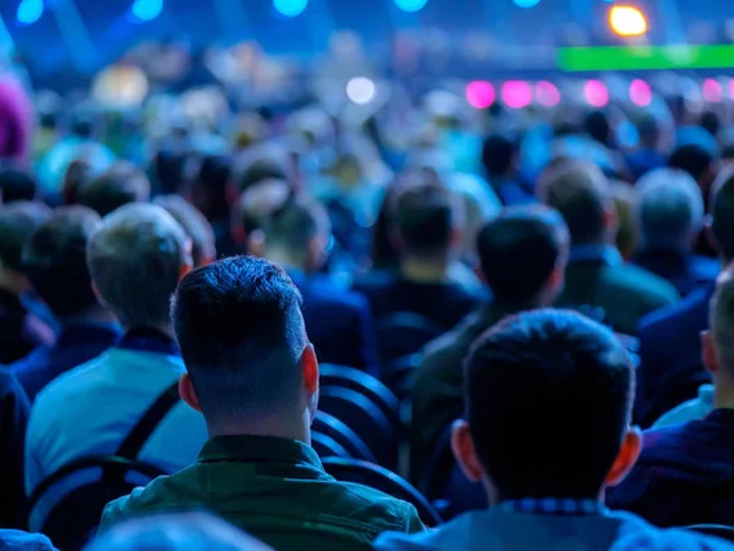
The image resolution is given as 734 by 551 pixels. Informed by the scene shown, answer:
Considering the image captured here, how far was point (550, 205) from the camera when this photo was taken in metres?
8.02

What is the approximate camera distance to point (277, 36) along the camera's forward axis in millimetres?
31318

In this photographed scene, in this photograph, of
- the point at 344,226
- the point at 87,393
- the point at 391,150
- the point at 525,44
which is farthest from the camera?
the point at 525,44

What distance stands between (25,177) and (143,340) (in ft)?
14.1

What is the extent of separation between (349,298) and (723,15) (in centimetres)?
2204

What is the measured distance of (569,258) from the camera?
24.6 feet

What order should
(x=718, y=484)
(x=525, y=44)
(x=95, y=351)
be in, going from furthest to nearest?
(x=525, y=44) → (x=95, y=351) → (x=718, y=484)

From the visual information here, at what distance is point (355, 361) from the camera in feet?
21.8

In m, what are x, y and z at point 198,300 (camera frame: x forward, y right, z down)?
(3.25, -0.30, 0.04)

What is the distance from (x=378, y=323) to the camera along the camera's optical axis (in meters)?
7.66

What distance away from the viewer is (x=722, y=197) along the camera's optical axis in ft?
19.9

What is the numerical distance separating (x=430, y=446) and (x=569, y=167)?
295 centimetres

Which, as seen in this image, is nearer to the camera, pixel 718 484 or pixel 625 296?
pixel 718 484

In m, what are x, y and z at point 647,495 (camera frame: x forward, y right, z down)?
(3.53, 0.54, 0.42)

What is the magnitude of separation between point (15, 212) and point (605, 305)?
2366 millimetres

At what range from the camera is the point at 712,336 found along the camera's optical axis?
3889 mm

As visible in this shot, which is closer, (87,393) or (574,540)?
(574,540)

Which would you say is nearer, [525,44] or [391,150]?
[391,150]

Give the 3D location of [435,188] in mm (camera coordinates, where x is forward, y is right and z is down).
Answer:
(7874, 294, -373)

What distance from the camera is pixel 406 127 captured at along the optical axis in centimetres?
1997

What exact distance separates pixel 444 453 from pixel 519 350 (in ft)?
6.81

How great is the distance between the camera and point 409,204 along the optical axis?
25.6 feet

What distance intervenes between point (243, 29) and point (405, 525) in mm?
28084
